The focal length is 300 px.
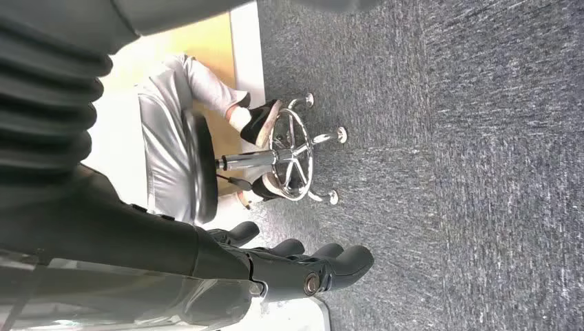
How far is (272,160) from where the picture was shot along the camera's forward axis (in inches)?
43.20
